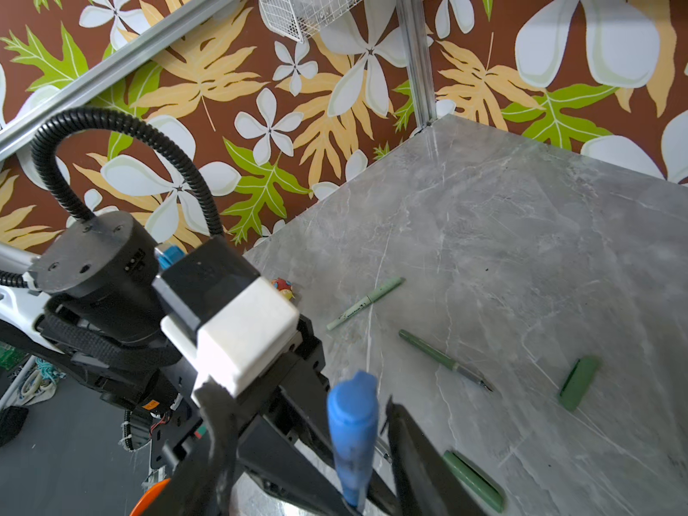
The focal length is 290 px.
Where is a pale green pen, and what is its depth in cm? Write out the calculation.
Location: (365, 303)
Edges: (327, 328), (402, 277)
Span in the image = sqrt((402 - 327)**2 + (328 - 277)**2) = 91 px
True span ~ 14.1 cm
Depth = focal length * true span / span in the image = 290 * 14.1 / 91 = 44.9 cm
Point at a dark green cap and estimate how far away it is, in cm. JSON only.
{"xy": [578, 381], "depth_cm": 29.4}
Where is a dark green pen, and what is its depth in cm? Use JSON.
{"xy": [443, 359], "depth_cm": 36.1}
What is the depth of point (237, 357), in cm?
9.3
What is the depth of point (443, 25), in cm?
57.3
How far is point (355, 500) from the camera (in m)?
0.119
